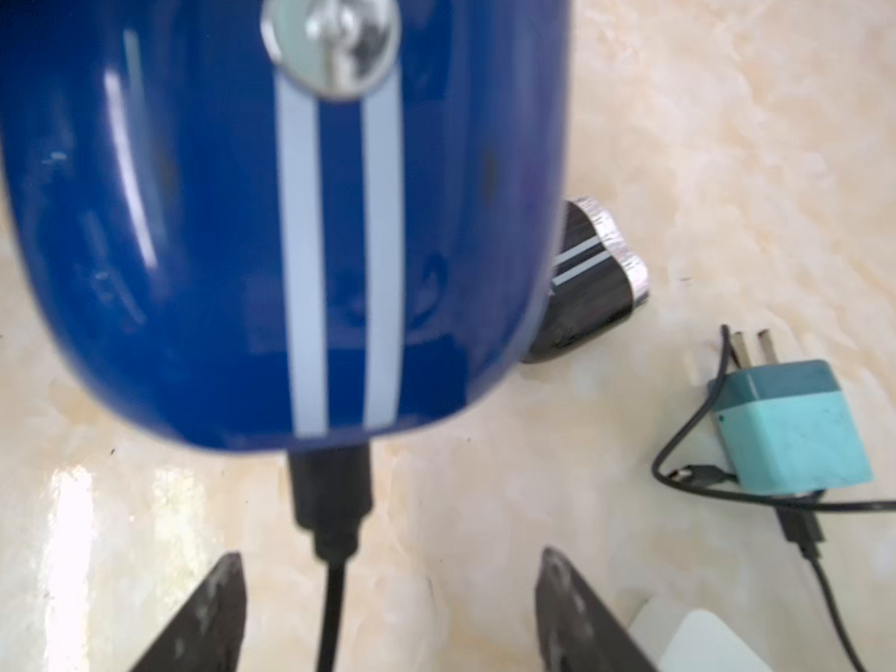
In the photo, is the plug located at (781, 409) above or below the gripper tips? above
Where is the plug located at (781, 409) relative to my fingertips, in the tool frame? 15.2 centimeters to the right; 3.4 centimeters down; 9.6 centimeters forward
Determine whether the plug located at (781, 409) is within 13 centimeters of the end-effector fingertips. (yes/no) no
